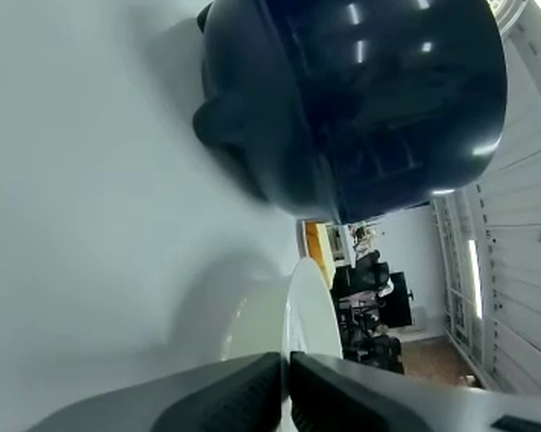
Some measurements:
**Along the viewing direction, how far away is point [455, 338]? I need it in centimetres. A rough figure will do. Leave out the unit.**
352

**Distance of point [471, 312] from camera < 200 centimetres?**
Nope.

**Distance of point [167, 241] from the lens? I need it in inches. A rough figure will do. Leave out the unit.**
5

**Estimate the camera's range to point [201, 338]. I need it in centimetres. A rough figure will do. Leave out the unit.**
12

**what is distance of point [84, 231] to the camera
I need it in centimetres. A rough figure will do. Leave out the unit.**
7

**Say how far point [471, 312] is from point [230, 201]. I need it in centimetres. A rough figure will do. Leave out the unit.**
500

